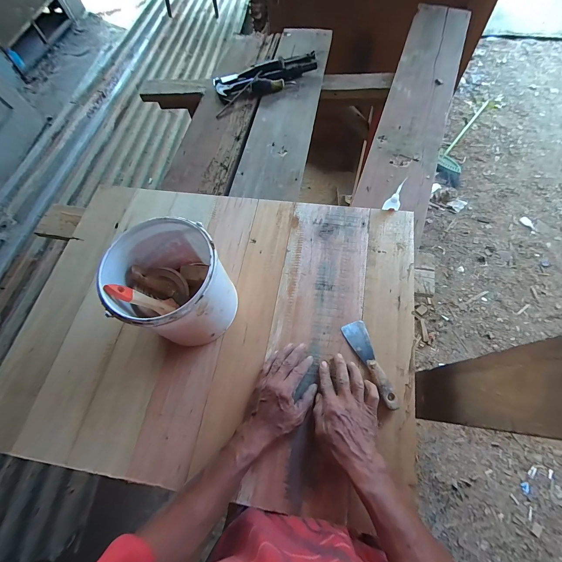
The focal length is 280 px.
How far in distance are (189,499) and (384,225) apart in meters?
0.627

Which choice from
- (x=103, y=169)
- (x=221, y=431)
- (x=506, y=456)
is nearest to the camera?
(x=221, y=431)

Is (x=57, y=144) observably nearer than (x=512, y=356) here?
No

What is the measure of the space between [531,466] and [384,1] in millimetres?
2096

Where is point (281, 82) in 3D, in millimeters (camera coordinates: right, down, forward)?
(1, -641, 910)

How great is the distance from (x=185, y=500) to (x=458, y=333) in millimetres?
1381

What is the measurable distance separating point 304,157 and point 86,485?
1.382m

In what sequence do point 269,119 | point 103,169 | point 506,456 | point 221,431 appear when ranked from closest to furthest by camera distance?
point 221,431
point 269,119
point 506,456
point 103,169

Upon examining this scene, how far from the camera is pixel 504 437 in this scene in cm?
117.9

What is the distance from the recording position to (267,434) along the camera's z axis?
1.487ft

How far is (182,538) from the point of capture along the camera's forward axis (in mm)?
380

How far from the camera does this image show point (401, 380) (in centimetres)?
52.1

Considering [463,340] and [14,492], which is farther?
[463,340]

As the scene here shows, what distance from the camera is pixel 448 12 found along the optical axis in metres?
1.029

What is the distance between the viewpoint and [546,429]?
34.4cm

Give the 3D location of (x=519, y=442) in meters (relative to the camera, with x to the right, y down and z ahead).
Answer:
(0.996, 0.677, 1.181)

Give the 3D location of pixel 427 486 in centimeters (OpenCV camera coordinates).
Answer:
(58.9, 82.7, 113.7)

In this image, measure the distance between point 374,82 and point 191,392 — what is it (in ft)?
3.558

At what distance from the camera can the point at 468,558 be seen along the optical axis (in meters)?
1.053

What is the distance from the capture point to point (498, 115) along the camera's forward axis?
1975 mm

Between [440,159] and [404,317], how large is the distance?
1.704 metres

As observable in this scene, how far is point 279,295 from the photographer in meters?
0.602
